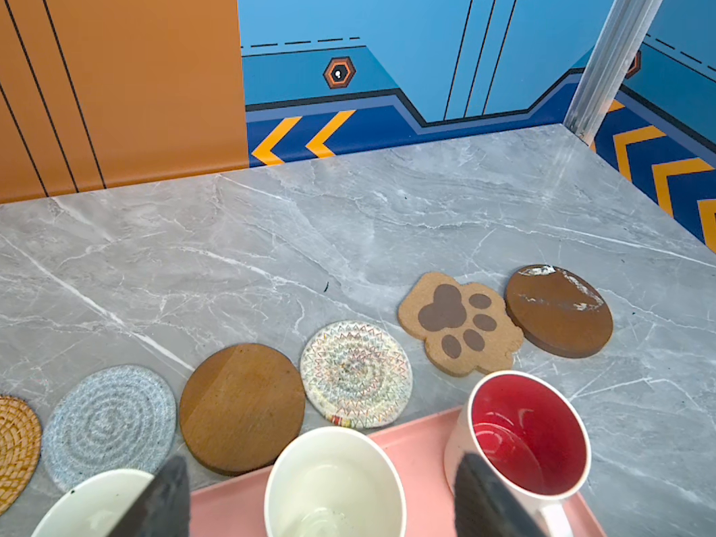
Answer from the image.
Prompt: Tell me how wide the dark brown coaster at 243,394 is. Measure in metres.
Response: 0.108 meters wide.

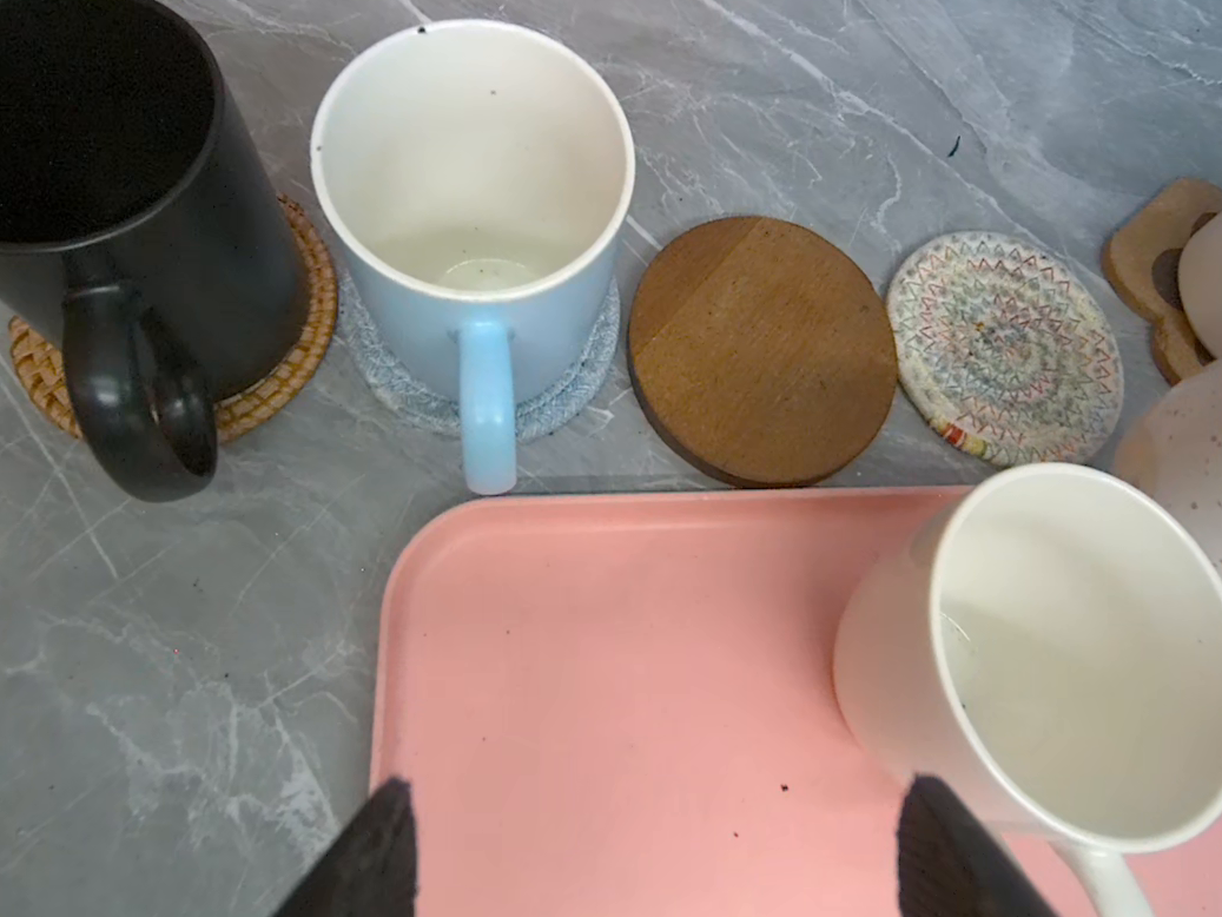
Prompt: Tell me how wide the brown coaster at 757,321 is. Measure in metres.
Response: 0.108 meters wide.

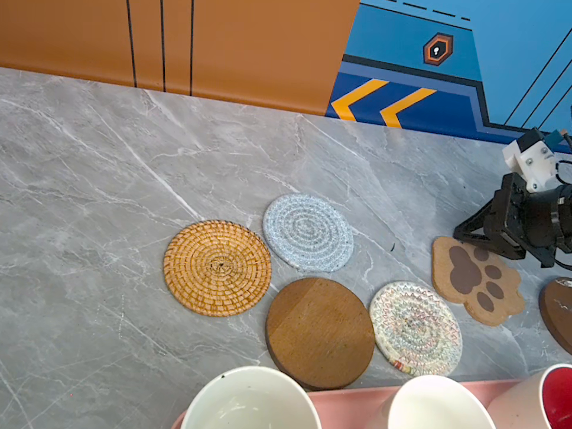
Prompt: Tell me how wide the blue-grey woven coaster at 307,229 is. Measure in metres.
Response: 0.106 meters wide.

